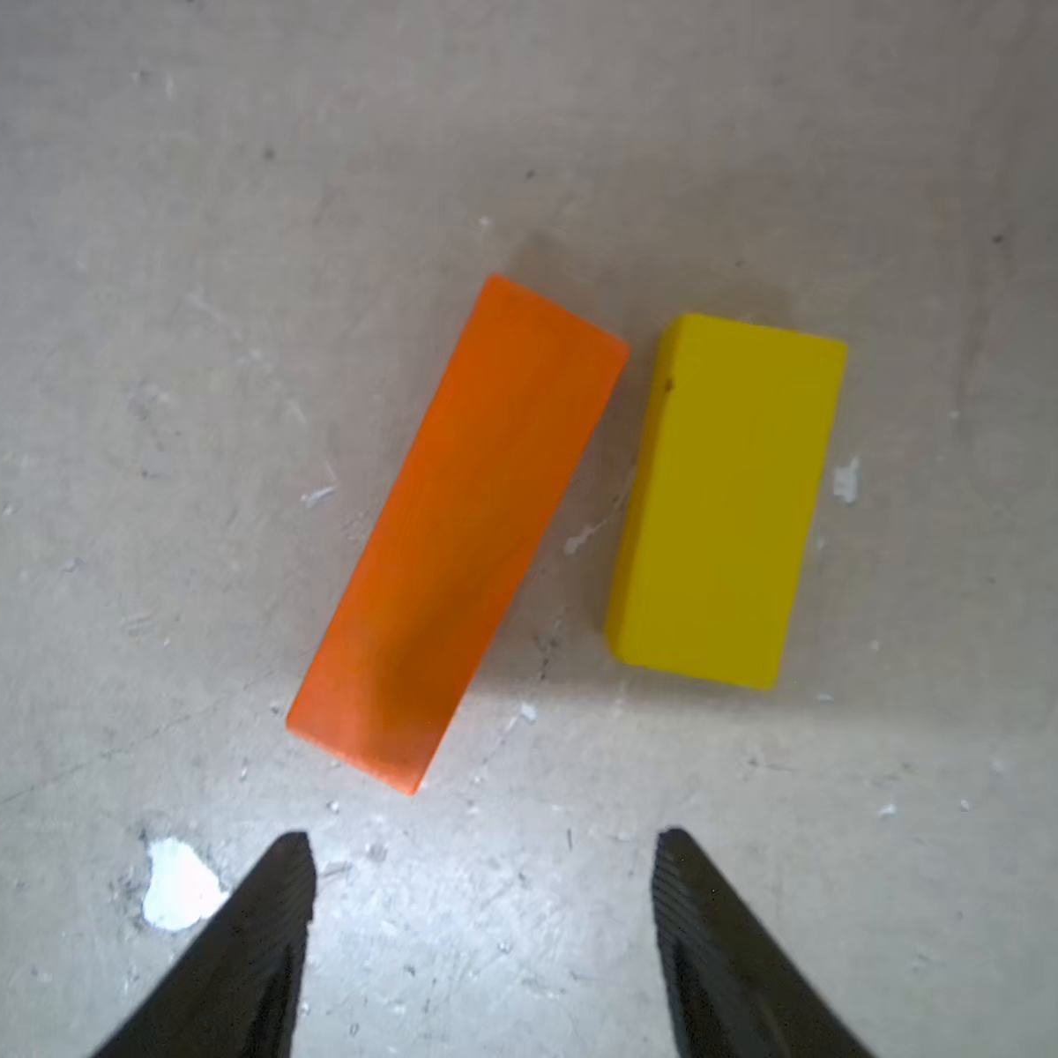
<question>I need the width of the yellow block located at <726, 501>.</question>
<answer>3.2 cm</answer>
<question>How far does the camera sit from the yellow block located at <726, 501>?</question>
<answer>10.7 cm</answer>
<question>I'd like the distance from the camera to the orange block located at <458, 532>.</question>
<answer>11.1 cm</answer>
